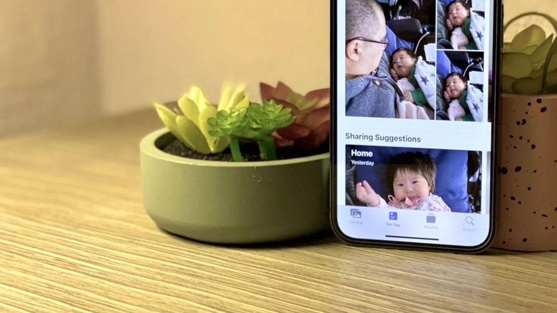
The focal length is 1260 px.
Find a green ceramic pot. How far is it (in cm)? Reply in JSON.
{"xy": [233, 196], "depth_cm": 53.8}
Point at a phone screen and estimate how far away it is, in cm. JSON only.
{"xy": [415, 74], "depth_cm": 53.9}
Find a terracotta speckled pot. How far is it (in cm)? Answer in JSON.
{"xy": [549, 170], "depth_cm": 53.7}
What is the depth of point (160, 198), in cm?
55.5
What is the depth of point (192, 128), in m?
0.57
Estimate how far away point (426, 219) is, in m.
0.54
